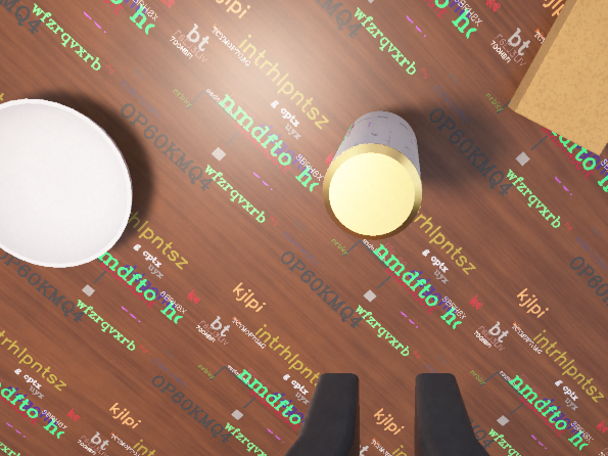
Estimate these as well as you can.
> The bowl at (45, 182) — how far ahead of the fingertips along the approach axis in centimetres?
31.9 cm
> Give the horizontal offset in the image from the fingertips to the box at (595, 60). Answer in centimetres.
right 13.6 cm
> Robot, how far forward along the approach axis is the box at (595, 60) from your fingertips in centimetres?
28.3 cm
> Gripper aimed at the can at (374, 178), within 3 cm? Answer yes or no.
yes
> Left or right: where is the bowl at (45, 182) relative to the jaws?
left
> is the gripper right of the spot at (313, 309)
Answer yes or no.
yes
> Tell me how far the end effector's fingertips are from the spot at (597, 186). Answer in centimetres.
35.0 cm
